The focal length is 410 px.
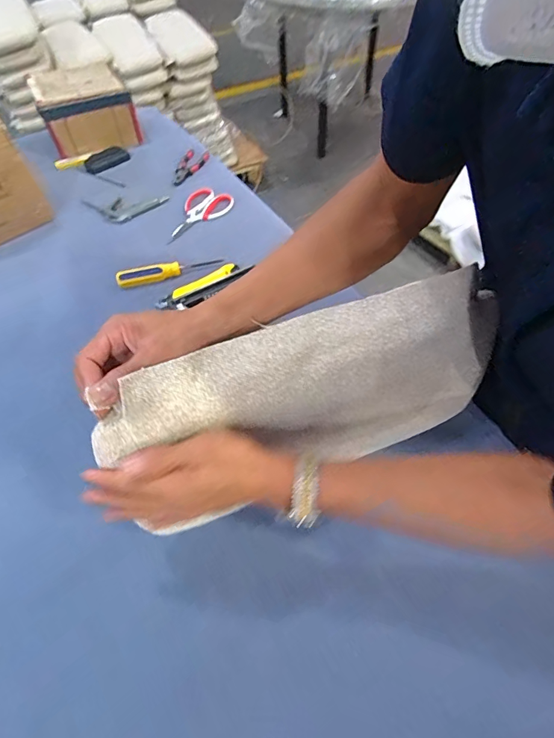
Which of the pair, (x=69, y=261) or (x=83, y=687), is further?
(x=69, y=261)

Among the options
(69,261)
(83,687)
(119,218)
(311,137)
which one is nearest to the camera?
(83,687)

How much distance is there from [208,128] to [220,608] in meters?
2.155

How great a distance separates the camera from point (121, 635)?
46.8 cm

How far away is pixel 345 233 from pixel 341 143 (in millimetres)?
2494

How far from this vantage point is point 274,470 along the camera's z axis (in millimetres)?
335

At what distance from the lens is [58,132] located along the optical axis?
979mm

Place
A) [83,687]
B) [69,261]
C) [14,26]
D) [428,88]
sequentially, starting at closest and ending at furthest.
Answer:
[428,88]
[83,687]
[69,261]
[14,26]

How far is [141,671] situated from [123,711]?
0.121ft

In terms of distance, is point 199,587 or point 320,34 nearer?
point 199,587

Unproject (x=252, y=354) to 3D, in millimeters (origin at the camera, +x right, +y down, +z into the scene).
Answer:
(-23, -13, 374)

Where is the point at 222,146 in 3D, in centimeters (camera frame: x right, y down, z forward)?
(-28.8, -117.6, 217.6)

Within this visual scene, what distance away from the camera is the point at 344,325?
40.1cm

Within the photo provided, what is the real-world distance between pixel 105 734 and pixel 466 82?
27.92 inches

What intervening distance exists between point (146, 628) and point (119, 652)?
34mm

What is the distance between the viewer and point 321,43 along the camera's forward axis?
1.987 metres

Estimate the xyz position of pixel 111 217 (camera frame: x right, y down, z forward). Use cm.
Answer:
(-35.9, -33.0, 89.3)

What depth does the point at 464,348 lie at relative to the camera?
18.17 inches

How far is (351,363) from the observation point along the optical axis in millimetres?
406

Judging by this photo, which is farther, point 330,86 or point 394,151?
point 330,86

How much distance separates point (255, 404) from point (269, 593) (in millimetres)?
272

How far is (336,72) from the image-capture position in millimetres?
2006

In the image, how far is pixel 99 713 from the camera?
437 mm
